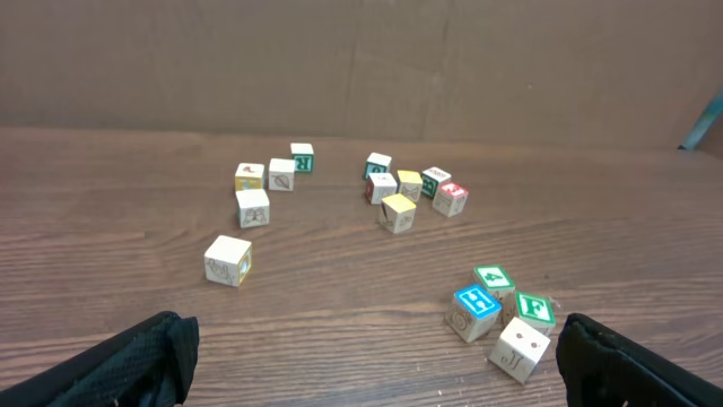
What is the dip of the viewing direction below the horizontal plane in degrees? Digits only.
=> 32
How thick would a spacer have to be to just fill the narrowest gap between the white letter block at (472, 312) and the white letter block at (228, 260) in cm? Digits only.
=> 17.7
